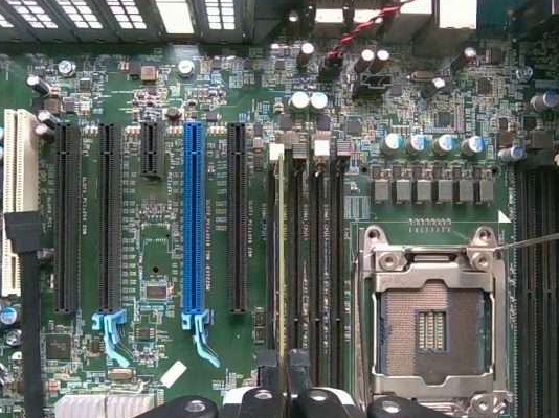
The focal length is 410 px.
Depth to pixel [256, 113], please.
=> 20.7 centimetres.
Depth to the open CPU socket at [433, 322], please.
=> 20.3 centimetres.
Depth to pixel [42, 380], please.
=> 18.9 centimetres.
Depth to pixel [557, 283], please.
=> 21.2 centimetres.
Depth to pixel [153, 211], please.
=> 19.9 centimetres.
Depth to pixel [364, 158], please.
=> 20.9 centimetres.
